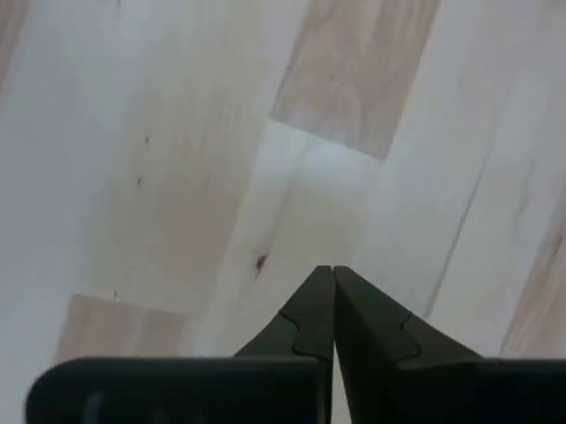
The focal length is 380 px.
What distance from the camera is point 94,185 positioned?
12.0 centimetres

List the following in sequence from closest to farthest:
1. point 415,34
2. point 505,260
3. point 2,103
point 2,103 → point 415,34 → point 505,260

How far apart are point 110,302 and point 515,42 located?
178 millimetres

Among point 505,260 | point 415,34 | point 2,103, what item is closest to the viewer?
point 2,103

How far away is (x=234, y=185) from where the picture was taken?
0.428ft

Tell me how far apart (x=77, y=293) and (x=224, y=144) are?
0.07 metres

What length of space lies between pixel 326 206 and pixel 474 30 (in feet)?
0.29

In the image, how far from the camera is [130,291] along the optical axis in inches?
5.05

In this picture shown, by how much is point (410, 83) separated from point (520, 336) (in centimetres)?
12.7

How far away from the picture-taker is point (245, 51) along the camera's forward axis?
4.89 inches

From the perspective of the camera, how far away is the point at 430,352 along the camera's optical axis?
0.06 metres

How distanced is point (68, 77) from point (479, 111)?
0.473 feet

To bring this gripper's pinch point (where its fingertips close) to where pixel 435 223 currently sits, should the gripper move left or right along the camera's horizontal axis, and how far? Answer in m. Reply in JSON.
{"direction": "right", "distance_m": 0.047}

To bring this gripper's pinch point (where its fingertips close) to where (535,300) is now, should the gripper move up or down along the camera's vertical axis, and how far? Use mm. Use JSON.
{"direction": "down", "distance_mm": 22}

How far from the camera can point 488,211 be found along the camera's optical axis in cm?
15.7

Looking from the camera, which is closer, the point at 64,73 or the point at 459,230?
the point at 64,73

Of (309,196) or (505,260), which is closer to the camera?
(309,196)

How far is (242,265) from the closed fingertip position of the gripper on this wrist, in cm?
3.9

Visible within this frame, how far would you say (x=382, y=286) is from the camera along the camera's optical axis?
5.94 inches

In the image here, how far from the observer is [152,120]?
0.12 metres

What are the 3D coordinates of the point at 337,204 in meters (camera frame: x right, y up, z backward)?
(0.020, 0.003, -0.140)

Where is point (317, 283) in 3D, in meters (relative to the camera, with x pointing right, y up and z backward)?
(0.009, -0.017, -0.093)

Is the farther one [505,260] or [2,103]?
[505,260]

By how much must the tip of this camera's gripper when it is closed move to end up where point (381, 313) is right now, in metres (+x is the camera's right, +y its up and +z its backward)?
(0.005, -0.001, 0.034)

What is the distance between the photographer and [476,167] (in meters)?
0.15

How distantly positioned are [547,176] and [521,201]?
0.055 ft

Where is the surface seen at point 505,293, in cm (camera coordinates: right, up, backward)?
(9.9, -3.7, -16.7)
